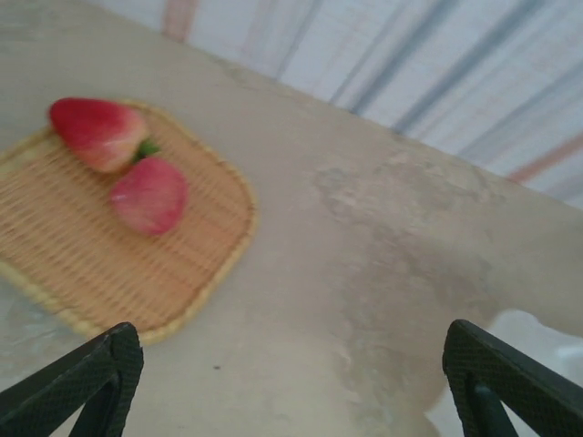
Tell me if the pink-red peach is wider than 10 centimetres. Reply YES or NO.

NO

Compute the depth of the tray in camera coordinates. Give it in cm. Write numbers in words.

Twenty-nine centimetres

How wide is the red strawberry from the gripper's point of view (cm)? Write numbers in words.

Seven centimetres

